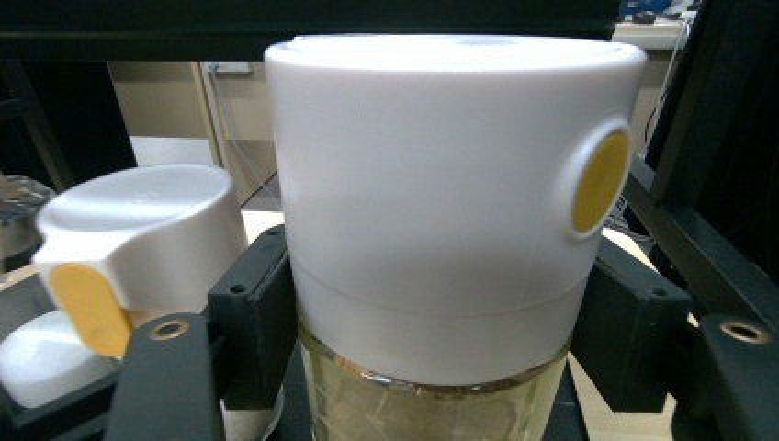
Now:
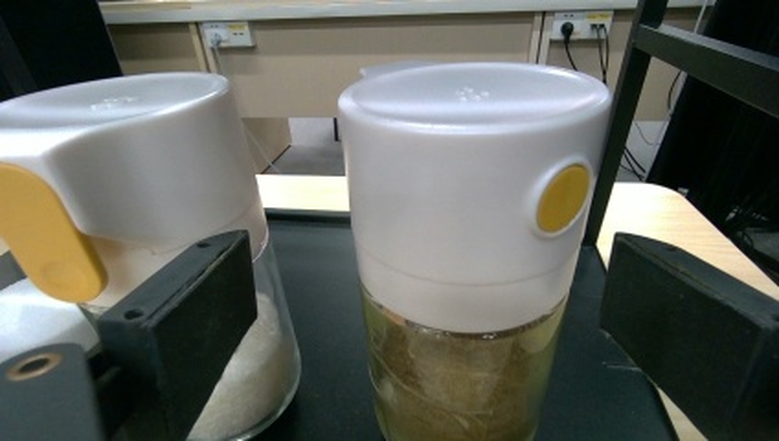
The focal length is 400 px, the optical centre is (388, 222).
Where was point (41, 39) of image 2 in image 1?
[43, 64]
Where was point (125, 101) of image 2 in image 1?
[154, 200]
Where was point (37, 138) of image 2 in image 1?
[95, 243]
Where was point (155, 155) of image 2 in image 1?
[177, 247]
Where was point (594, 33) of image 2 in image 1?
hidden
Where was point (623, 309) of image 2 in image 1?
on the gripper
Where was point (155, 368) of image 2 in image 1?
on the gripper
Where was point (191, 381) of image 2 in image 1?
on the gripper
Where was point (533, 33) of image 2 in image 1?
hidden
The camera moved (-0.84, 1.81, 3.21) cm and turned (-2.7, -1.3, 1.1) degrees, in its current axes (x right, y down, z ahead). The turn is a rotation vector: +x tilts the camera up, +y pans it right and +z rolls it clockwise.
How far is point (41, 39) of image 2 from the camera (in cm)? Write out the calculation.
Same point in image 1: (43, 64)
Lens distortion: small
With the camera's turn undone = (43, 64) rotated by (2.7, 1.3, -1.1) degrees = (49, 52)
Parallax in y = 52 − 39 = 13 px
Pixels from centre = 52 − 222 = -170 px
Depth = (focal length × move down − pixels from centre × move ahead) ÷ parallax = (400 × 1.81 − (-170) × 3.21) ÷ 13 = (724 − (-545.7)) ÷ 13 = 1269.7 ÷ 13 = 97.7 cm
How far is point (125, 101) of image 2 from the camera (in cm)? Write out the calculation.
Same point in image 1: (154, 200)
Lens distortion: small
With the camera's turn undone = (154, 200) rotated by (2.7, 1.3, -1.1) degrees = (165, 186)
Parallax in y = 186 − 101 = 85 px
Pixels from centre = 186 − 222 = -36 px
Depth = (focal length × move down − pixels from centre × move ahead) ÷ parallax = (400 × 1.81 − (-36) × 3.21) ÷ 85 = (724 − (-115.56)) ÷ 85 = 839.56 ÷ 85 = 9.9 cm
